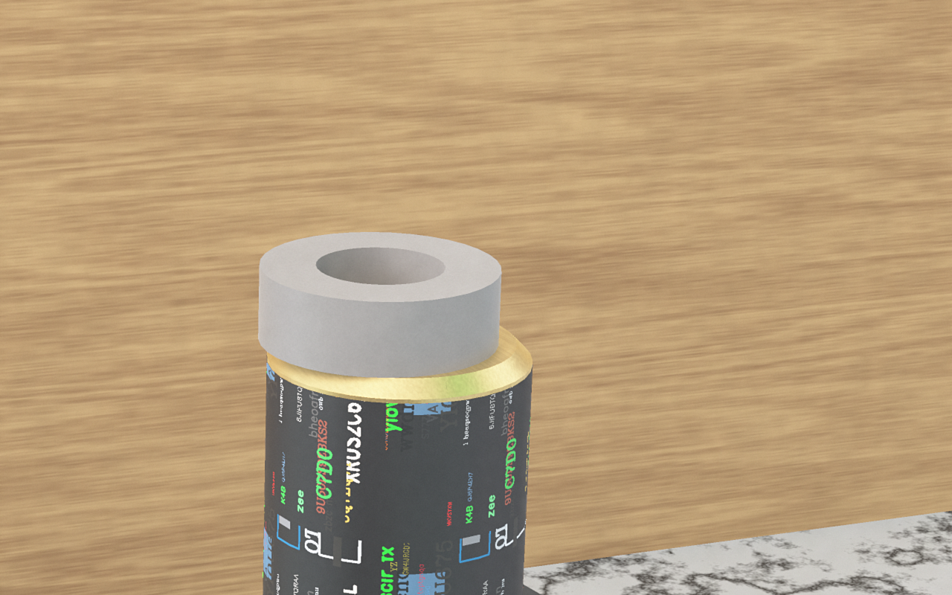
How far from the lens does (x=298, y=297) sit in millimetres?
730

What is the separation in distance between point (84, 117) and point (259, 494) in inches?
20.41

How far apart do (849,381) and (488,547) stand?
10.449 feet

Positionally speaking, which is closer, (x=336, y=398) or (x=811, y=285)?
(x=336, y=398)

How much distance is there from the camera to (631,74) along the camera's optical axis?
11.942ft

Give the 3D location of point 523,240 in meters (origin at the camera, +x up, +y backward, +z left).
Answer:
(0.068, -3.646, -0.057)

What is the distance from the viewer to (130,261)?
3449 millimetres

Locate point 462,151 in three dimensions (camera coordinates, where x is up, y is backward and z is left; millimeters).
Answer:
(171, -3579, 15)

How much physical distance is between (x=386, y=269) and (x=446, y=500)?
0.066m

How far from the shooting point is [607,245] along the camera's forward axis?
145.44 inches

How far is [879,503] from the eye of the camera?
397.2 centimetres

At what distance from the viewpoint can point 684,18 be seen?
364.7 cm

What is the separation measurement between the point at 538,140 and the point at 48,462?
0.688 meters

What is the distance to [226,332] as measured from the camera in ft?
11.557

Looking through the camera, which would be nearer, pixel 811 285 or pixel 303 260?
pixel 303 260

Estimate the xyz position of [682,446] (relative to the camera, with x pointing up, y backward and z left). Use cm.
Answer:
(-18.7, -382.2, -25.9)

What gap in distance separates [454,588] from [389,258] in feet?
0.281

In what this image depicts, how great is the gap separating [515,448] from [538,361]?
2955 mm

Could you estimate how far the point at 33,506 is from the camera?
3.488 metres

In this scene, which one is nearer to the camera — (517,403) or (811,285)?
(517,403)

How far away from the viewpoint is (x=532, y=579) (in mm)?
3747
